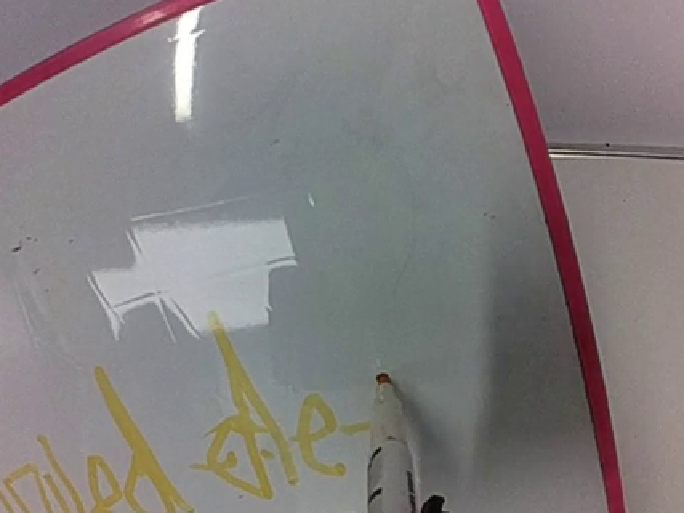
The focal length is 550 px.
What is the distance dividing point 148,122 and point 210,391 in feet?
0.251

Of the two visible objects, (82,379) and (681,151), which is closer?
(82,379)

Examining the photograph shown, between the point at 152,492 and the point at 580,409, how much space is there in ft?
0.448

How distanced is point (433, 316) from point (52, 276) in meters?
0.111

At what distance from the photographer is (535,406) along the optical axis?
0.150 metres

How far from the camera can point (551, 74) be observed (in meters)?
0.396

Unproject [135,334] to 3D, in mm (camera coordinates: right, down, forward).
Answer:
(-59, 22, 150)

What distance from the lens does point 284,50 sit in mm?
134

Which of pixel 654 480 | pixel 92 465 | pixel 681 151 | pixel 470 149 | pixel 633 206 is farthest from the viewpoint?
pixel 681 151

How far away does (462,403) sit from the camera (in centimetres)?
15.1

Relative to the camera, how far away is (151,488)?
0.526 ft

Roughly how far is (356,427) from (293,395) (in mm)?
20

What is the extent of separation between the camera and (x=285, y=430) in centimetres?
15.5

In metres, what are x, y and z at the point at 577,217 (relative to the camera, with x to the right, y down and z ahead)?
(0.168, -0.028, 0.369)

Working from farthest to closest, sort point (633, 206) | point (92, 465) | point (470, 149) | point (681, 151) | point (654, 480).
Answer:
point (681, 151) > point (633, 206) > point (654, 480) > point (92, 465) > point (470, 149)

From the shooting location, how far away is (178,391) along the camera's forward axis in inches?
6.04

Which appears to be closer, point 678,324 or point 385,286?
point 385,286

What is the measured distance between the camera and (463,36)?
13.1cm

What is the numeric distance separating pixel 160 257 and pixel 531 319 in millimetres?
103

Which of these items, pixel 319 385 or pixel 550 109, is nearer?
pixel 319 385

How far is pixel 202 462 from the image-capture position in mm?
158

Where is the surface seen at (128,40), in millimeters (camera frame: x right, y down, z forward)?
(-58, -58, 135)
